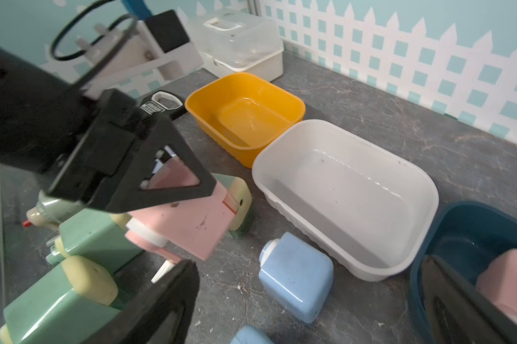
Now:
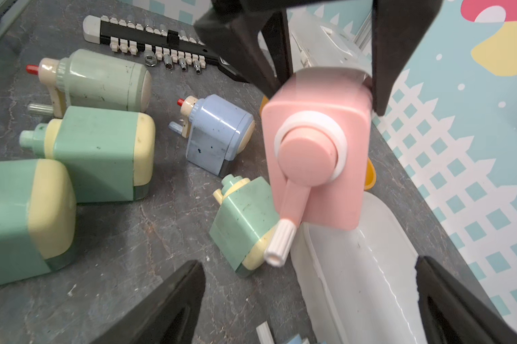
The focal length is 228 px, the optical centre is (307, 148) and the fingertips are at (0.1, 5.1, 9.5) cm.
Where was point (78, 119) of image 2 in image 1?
[68, 227]
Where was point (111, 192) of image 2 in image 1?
[126, 251]
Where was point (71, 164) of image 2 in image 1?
[84, 252]
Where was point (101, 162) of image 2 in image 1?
[100, 239]
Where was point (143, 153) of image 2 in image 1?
[120, 216]
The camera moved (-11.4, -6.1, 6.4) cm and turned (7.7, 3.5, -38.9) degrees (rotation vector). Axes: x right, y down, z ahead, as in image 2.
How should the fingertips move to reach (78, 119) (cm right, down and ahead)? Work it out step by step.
Match in image 1: (68, 227)
Lens distortion: small, but non-square pixels can throw off triangulation
Depth by eye ~ 19.1 cm
Right of the camera ~ -19.3 cm
Down from the camera ~ -2.2 cm
From the fingertips = (right, down, depth) - fingertips = (-19.3, -2.2, 19.1) - (0.1, 5.1, 9.5) = (-19.4, -7.3, 9.6) cm
If I closed now, would that point be between the fingertips? no
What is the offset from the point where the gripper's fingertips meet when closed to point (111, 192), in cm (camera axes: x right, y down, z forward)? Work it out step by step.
Match in image 1: (126, 251)
Lens distortion: small, but non-square pixels can throw off triangulation
Depth by eye ~ 22.0 cm
Right of the camera ~ -19.0 cm
Down from the camera ~ 4.1 cm
From the fingertips = (right, down, depth) - fingertips = (-19.0, 4.1, 22.0) - (0.1, 5.1, 9.5) = (-19.1, -1.0, 12.5) cm
If I closed now, would that point be between the fingertips? no
